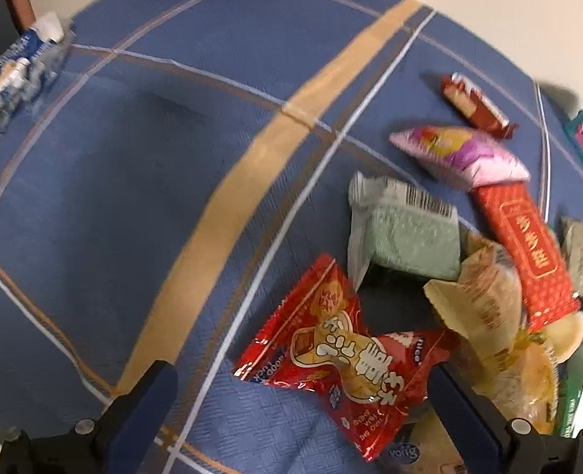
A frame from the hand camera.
Tell me by how much the blue plaid tablecloth at column 77, row 218 is farther from the camera than the red crinkly snack bag at column 340, row 358. Give it in cm.
Answer: 4.7 cm
how far the pale green packet at column 408, row 237 from the blue plaid tablecloth at column 77, row 218
Give it in cm.
Answer: 20.2 cm
Tell me if the pale green packet at column 408, row 237 is beyond 40 cm from the camera. True or false?
Answer: false
What is the Euclidean distance between the red crinkly snack bag at column 340, row 358 and the surface at column 98, row 87? Give it in cm.
Answer: 27.7 cm
Is the surface at column 522, row 267 nearer than 40 cm to the camera or not? True or false?
Answer: true
